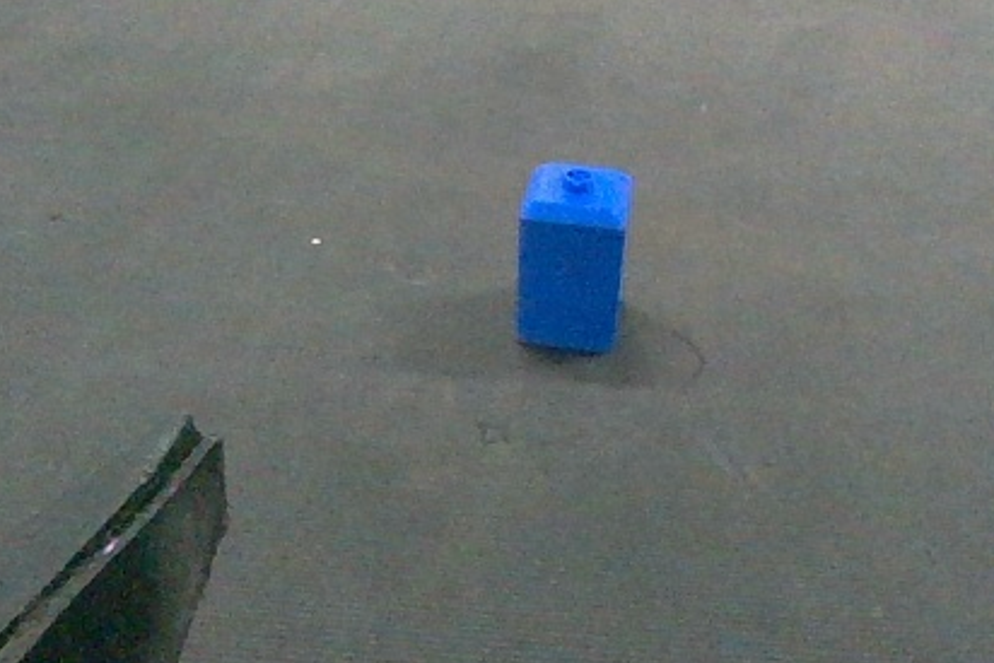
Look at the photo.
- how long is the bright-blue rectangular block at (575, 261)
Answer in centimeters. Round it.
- 8 centimeters
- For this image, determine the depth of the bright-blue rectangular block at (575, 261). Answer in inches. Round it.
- 16 inches
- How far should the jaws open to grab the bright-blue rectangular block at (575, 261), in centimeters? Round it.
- 4 centimeters
